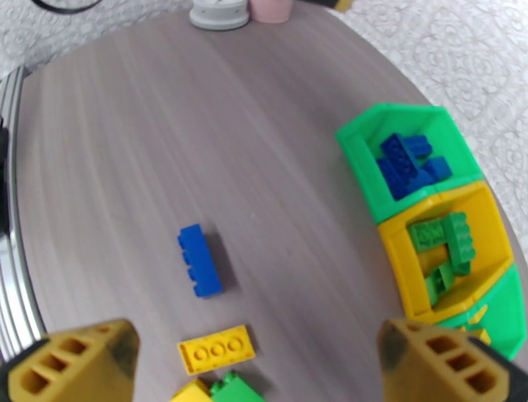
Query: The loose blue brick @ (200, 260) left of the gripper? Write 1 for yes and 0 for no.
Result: 1
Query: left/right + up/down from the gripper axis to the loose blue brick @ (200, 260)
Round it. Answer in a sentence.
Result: It's 5 centimeters left and 6 centimeters down in the gripper's frame.
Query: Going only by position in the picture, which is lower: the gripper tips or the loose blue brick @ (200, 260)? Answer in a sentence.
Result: The gripper tips are lower in the picture.
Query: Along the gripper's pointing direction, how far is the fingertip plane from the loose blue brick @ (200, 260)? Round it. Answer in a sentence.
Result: Counting only the direction the gripper points, the loose blue brick @ (200, 260) is ahead of the jaw tips by 13 centimeters.
